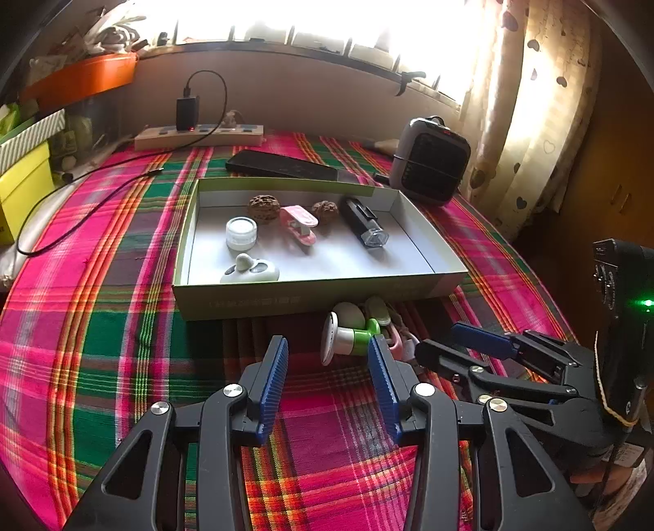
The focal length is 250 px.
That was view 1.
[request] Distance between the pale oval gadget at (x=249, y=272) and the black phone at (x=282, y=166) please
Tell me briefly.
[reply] About 23.0 centimeters apart.
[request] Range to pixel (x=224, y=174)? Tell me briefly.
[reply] Approximately 30.0 centimeters.
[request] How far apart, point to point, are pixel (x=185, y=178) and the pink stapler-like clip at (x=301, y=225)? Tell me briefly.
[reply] 19.2 centimeters or so.
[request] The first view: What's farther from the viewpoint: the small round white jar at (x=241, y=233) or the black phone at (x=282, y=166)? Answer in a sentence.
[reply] The black phone is the farther one.
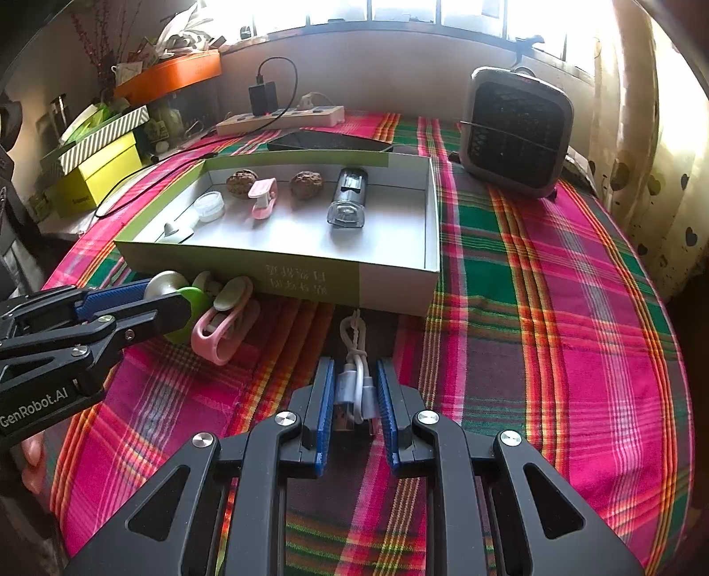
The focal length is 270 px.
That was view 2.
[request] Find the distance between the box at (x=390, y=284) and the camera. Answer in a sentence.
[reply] The camera is 13.1 centimeters from the box at (x=390, y=284).
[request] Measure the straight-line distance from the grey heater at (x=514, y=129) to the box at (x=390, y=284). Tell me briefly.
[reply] Around 21.9 centimeters, point to point.
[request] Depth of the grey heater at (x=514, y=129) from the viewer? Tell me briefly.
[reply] Roughly 19.3 centimeters.
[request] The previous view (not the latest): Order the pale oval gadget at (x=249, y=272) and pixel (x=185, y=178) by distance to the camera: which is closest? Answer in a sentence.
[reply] The pale oval gadget at (x=249, y=272) is nearer.
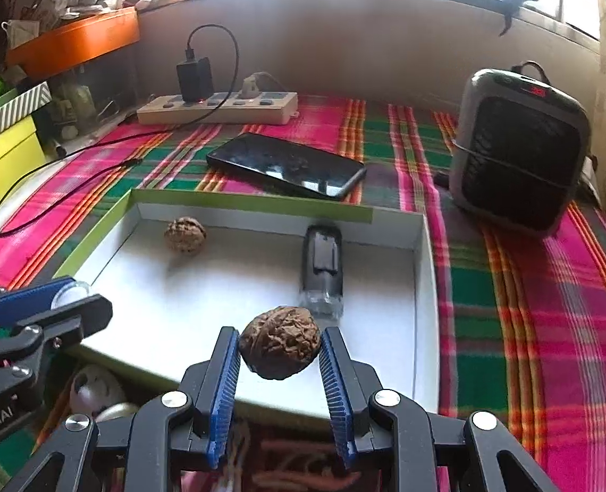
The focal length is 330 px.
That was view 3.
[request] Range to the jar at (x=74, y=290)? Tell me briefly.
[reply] Around 13.9 centimeters.
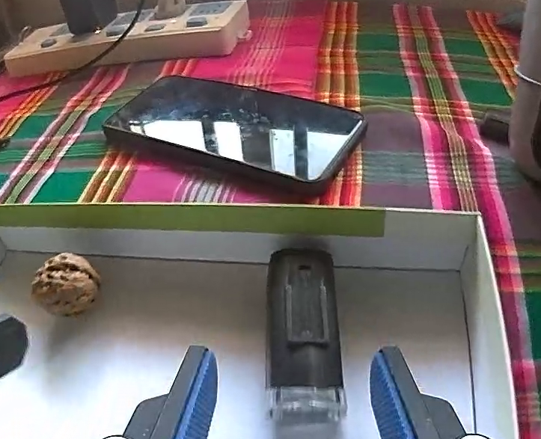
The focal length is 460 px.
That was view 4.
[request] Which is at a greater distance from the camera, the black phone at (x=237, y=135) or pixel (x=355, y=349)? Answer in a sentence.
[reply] The farther one is the black phone at (x=237, y=135).
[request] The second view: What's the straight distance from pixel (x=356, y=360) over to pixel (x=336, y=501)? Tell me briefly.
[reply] Somewhere around 6.5 centimeters.
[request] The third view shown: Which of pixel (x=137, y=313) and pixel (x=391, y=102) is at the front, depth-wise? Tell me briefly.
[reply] Should be pixel (x=137, y=313).
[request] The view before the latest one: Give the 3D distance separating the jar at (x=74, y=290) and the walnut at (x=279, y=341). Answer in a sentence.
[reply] It's about 11.6 centimeters.
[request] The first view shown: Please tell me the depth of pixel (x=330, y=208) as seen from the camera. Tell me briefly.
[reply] About 24.9 centimeters.
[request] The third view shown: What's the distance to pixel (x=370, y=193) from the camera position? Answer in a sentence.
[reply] It's roughly 29.7 centimeters from the lens.
